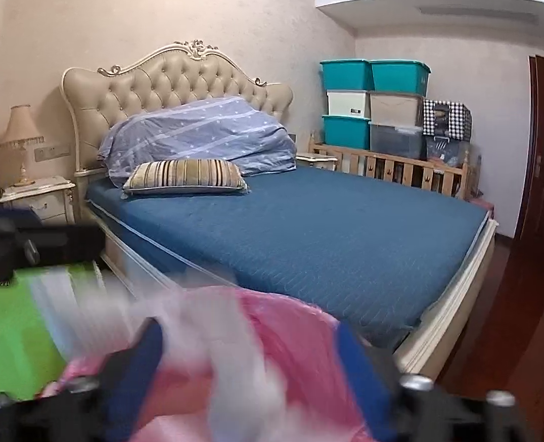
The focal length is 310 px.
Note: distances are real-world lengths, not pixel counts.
est. distance the point at (x=307, y=58) to the point at (x=89, y=75) = 2.35 metres
est. distance the point at (x=295, y=189) to the point at (x=246, y=284) = 0.92 metres
est. distance the point at (x=86, y=63) to the point at (x=402, y=48) = 3.55 metres
depth reading for the point at (x=89, y=75) = 1.63 metres
more remote of the point at (x=402, y=48) and the point at (x=246, y=284) = the point at (x=402, y=48)
foreground pick, the point at (x=295, y=189) vs the point at (x=307, y=58) = the point at (x=295, y=189)
camera-to-point at (x=86, y=63) distance = 1.66 metres
